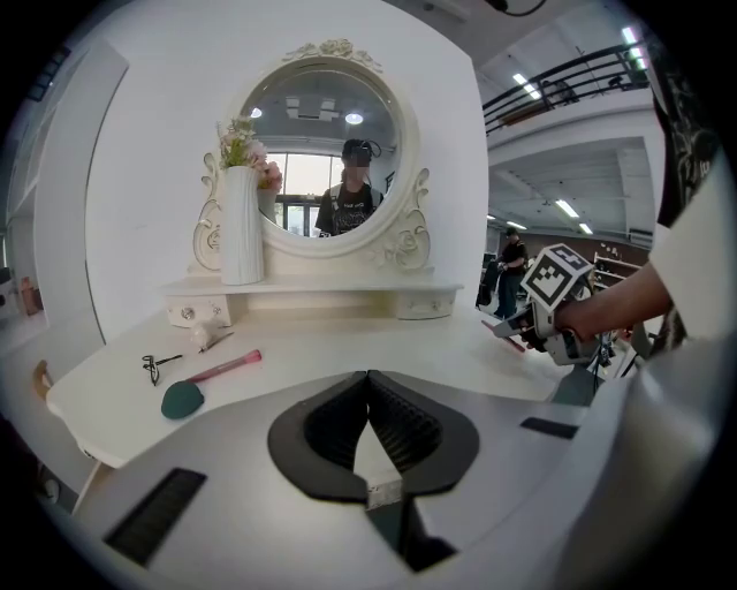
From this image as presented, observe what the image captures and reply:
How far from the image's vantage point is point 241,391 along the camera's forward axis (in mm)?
170

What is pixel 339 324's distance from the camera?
1.243ft

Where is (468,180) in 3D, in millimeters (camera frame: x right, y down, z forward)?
(374, -405, 523)

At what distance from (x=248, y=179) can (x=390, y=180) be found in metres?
0.367

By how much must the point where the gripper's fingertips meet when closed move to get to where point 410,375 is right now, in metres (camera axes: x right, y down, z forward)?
(0.056, 0.070, 0.123)

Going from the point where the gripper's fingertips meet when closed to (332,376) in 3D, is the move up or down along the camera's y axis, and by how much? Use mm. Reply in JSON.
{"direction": "down", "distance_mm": 65}

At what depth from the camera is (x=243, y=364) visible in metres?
0.214

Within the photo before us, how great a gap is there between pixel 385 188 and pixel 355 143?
0.162m

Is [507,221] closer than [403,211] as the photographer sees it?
No

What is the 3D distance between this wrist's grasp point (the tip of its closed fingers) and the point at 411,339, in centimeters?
24.1

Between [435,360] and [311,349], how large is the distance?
0.210 m

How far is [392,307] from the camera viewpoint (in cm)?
44.0

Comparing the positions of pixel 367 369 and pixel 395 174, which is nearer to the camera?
pixel 367 369

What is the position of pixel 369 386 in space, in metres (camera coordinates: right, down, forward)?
(0.002, 0.058, 0.097)

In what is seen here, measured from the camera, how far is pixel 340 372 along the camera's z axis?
230mm

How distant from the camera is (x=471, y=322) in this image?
0.419 m

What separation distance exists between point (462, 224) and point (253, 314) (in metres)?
0.715

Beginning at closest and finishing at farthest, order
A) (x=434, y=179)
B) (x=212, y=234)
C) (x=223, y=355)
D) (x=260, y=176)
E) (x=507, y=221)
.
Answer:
(x=223, y=355) < (x=260, y=176) < (x=212, y=234) < (x=434, y=179) < (x=507, y=221)

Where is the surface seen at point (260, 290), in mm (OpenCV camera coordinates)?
(-210, 2, 314)

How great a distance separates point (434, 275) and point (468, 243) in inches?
8.10

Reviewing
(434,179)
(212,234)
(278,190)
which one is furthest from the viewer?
(434,179)

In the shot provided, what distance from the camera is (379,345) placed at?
0.308m

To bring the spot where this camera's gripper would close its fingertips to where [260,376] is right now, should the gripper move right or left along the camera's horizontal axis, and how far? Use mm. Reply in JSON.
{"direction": "left", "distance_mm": 153}

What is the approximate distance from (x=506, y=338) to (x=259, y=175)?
0.593 m

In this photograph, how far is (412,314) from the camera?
1.366 feet

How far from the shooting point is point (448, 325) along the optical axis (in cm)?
39.7

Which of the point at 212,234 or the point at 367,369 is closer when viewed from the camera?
the point at 367,369
